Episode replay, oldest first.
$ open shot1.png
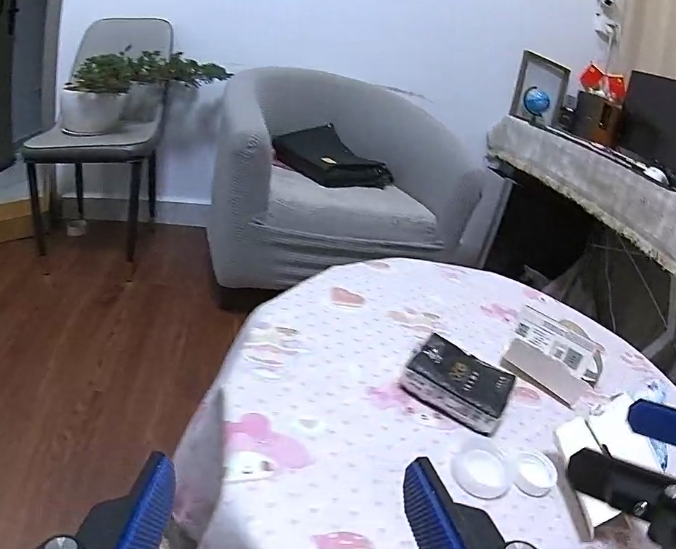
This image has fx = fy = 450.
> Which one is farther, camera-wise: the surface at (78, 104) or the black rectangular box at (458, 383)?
The surface at (78, 104)
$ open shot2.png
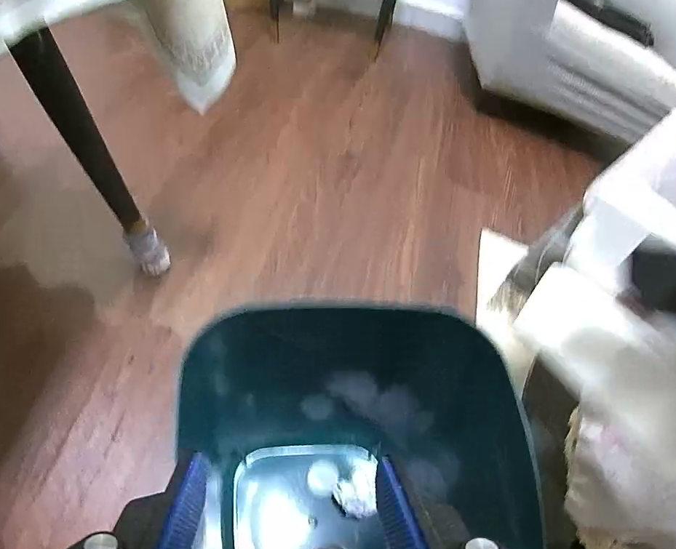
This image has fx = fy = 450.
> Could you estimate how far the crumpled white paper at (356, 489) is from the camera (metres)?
About 0.476 m
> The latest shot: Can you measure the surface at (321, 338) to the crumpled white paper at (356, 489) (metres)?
About 0.251 m
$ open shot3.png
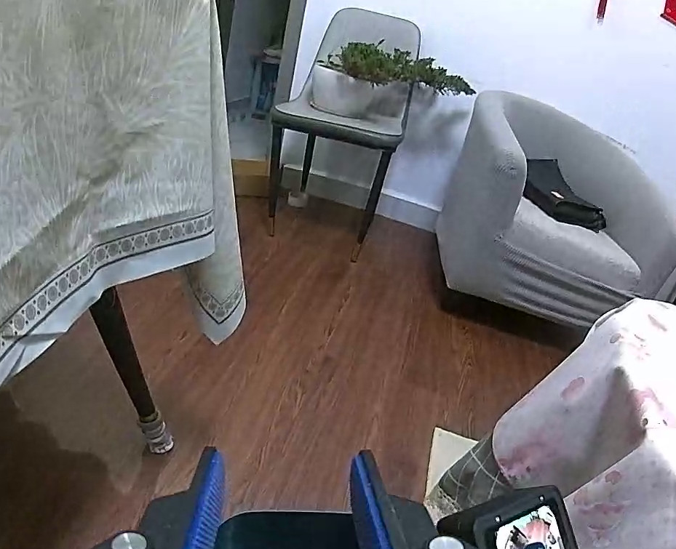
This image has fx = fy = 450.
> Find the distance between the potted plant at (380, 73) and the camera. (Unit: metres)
About 1.252 m
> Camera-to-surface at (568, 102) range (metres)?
About 1.488 m
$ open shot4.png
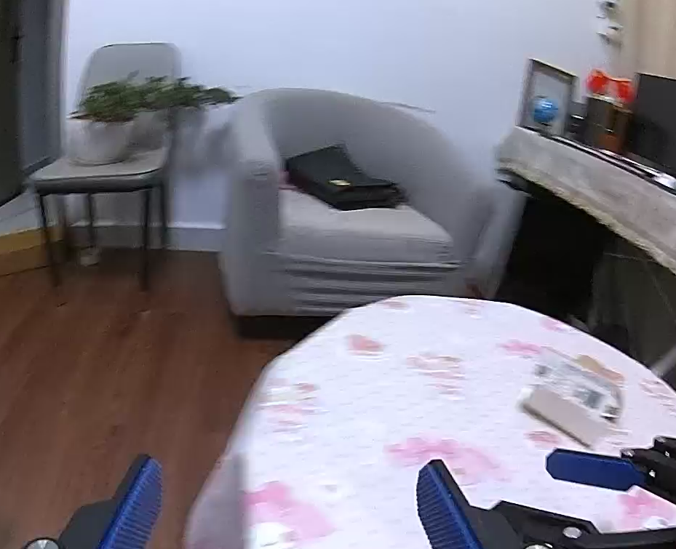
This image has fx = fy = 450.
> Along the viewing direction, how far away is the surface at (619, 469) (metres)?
About 0.182 m
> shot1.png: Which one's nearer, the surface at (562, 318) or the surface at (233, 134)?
The surface at (562, 318)
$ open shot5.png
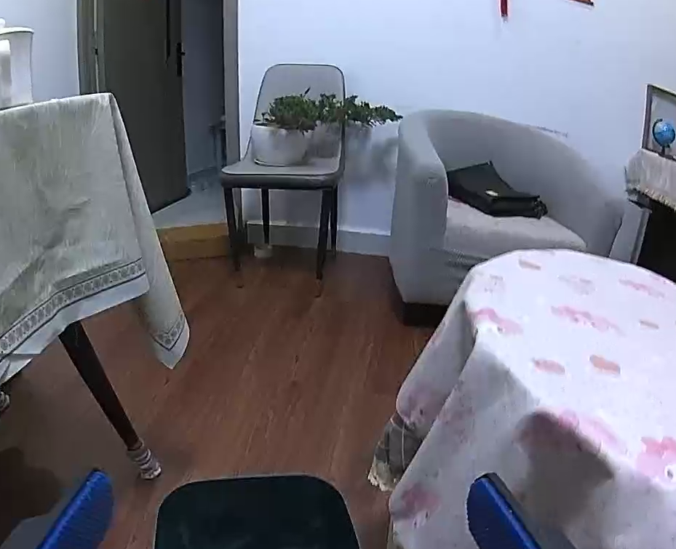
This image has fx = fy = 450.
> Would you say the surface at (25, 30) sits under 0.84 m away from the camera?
Yes
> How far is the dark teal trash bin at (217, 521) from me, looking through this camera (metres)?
About 0.503 m
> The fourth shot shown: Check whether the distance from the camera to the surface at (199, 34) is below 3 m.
Yes
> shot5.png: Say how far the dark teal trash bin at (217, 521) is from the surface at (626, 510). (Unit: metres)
About 0.486 m
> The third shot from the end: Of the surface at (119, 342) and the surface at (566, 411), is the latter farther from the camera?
No
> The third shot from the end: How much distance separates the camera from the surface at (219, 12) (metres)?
About 2.316 m
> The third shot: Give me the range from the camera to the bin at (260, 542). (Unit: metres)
About 0.417 m
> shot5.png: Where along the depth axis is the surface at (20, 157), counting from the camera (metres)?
About 0.381 m
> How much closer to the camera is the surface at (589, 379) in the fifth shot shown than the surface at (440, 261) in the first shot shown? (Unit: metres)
0.970 m
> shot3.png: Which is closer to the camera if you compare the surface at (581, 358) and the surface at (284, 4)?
The surface at (581, 358)
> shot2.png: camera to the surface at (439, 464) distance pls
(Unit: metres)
About 0.384 m
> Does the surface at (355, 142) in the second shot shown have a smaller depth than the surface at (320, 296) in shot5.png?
Yes
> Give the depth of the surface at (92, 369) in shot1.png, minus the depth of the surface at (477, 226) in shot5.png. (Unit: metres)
-0.343 m
